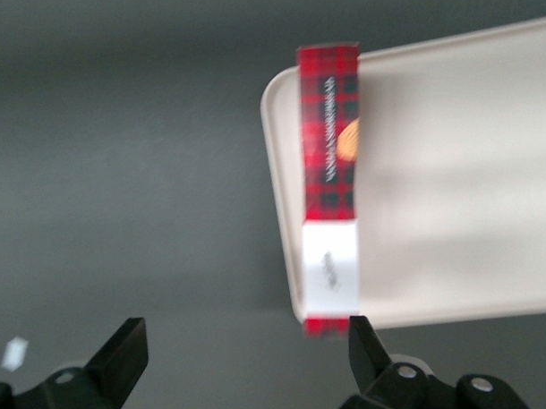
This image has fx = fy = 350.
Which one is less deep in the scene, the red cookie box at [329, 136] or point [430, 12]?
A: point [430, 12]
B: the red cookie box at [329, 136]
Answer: B
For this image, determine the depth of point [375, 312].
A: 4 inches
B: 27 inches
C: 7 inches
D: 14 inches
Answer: D
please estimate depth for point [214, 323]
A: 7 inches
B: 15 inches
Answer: B
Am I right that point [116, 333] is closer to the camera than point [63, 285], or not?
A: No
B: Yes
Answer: B
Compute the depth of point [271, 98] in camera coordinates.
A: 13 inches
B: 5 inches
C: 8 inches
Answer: A
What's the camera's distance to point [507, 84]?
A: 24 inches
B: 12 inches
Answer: B
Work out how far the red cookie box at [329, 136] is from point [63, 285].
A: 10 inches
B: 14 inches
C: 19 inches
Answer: B
